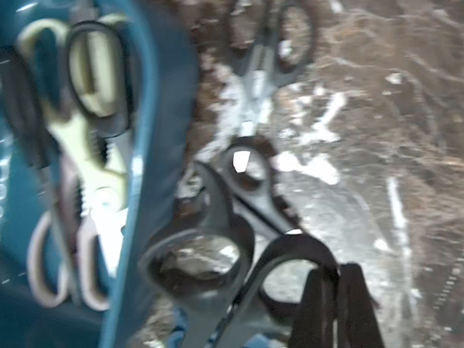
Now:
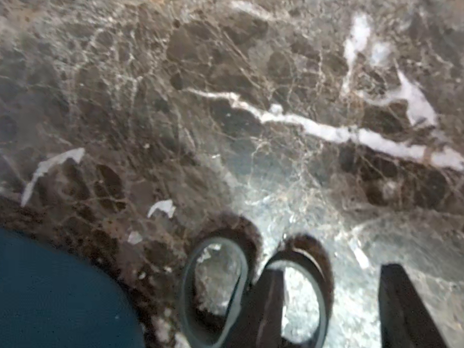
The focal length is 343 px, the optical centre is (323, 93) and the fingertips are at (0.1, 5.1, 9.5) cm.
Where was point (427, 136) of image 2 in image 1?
out of view
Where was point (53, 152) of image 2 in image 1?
out of view
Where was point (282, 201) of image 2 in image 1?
out of view
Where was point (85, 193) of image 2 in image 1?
out of view
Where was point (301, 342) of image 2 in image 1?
[294, 63]
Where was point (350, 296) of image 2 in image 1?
[328, 31]
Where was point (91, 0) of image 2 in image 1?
out of view
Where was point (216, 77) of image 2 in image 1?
out of view
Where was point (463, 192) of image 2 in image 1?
out of view
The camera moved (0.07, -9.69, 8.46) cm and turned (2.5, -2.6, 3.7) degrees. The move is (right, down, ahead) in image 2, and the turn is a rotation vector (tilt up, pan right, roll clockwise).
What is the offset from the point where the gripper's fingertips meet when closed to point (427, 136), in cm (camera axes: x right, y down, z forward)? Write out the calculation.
Same point in image 1: out of view, so can't triangulate
Depth ≈ 11.8 cm
Right of the camera = (x - centre x) · depth / focal length = (427 - 323) · 11.8 / 343 = 3.6 cm
Down from the camera = (y - centre y) · depth / focal length = (136 - 93) · 11.8 / 343 = 1.5 cm
Offset = (right, down, depth) - fingertips = (3.6, 1.5, 11.8) - (0.1, 5.1, 9.5) = (3.5, -3.6, 2.3) cm
Between the fingers? no
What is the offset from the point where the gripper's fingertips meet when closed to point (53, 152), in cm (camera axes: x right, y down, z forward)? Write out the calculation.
Same point in image 1: out of view, so can't triangulate
Depth ≈ 14.8 cm
Right of the camera ≈ -11.7 cm
Down from the camera ≈ 2.4 cm
Offset = (right, down, depth) - fingertips = (-11.7, 2.4, 14.8) - (0.1, 5.1, 9.5) = (-11.8, -2.7, 5.3) cm
Between the fingers? no
